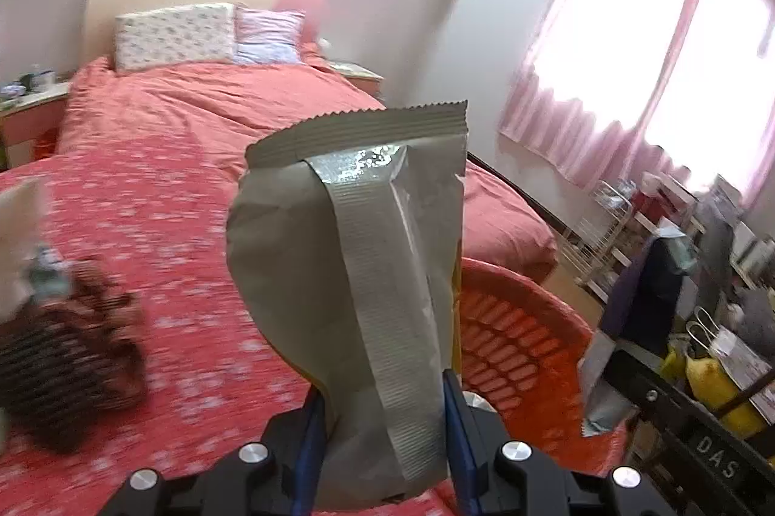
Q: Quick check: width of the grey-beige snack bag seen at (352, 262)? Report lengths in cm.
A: Approximately 6.0 cm.
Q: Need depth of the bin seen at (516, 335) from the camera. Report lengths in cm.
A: Approximately 43.3 cm.
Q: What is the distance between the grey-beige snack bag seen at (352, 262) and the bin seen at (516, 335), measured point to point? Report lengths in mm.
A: Approximately 389 mm.
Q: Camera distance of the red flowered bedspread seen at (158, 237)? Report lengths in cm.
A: Approximately 28.0 cm.
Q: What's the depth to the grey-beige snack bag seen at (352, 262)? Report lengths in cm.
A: Approximately 8.5 cm.
